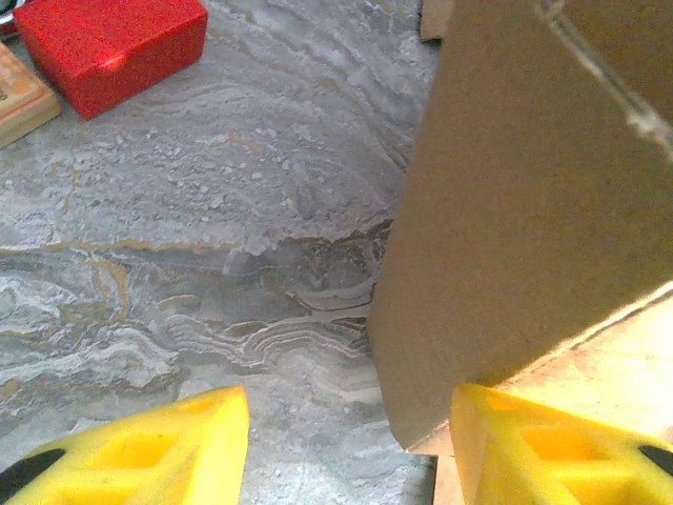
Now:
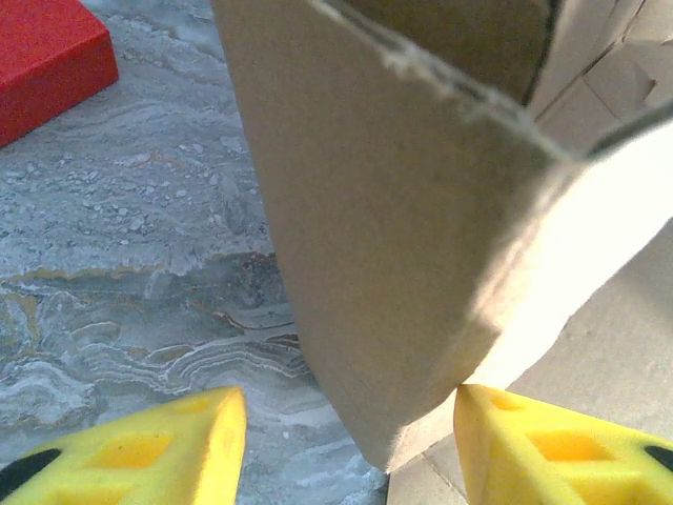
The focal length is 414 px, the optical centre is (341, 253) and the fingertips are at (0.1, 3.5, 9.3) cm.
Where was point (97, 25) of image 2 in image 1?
[199, 6]
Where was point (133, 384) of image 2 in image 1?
[212, 355]
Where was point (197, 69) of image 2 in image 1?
[271, 55]
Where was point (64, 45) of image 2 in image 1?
[170, 23]
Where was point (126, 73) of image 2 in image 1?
[207, 53]
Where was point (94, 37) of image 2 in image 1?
[197, 16]
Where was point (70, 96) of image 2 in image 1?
[160, 72]
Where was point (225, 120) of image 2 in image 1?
[297, 108]
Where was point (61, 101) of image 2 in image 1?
[152, 76]
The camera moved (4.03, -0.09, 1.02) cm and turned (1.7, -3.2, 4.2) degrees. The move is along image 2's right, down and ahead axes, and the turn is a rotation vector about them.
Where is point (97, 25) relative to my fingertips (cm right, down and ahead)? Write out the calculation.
In image 1: (199, 6)
Lens distortion: small
Without the rotation = (199, 6) rotated by (-1.7, 3.2, -4.2) degrees = (210, 36)
Parallax in x = 210 - 97 = 113 px
Pixels from centre = 210 - 341 = -131 px
Depth = (focal length * move right - pixels from centre * move ahead) / parallax = (414 * 4.03 - (-131) * 1.02) / 113 = (1668.42 - (-133.62)) / 113 = 1802.04 / 113 = 15.9 cm
Right of the camera ≈ -9.5 cm
Down from the camera ≈ -8.9 cm
From the fingertips = (right, down, depth) - fingertips = (-9.5, -8.9, 15.9) - (0.1, 3.5, 9.3) = (-9.6, -12.4, 6.6) cm
Between the fingers? no
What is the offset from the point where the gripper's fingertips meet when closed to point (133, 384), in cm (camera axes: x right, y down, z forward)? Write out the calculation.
In image 1: (212, 355)
Lens distortion: small
Without the rotation = (212, 355) rotated by (-1.7, 3.2, -4.2) degrees = (244, 375)
Parallax in x = 244 - 133 = 111 px
Pixels from centre = 244 - 341 = -97 px
Depth = (focal length * move right - pixels from centre * move ahead) / parallax = (414 * 4.03 - (-97) * 1.02) / 111 = (1668.42 - (-98.94)) / 111 = 1767.36 / 111 = 15.9 cm
Right of the camera = (x - centre x) * depth / focal length = (133 - 341) * 15.9 / 414 = -8.0 cm
Down from the camera = (y - centre y) * depth / focal length = (384 - 253) * 15.9 / 414 = 5.0 cm
From the fingertips = (right, down, depth) - fingertips = (-8.0, 5.0, 15.9) - (0.1, 3.5, 9.3) = (-8.1, 1.5, 6.6) cm
Between the fingers? no
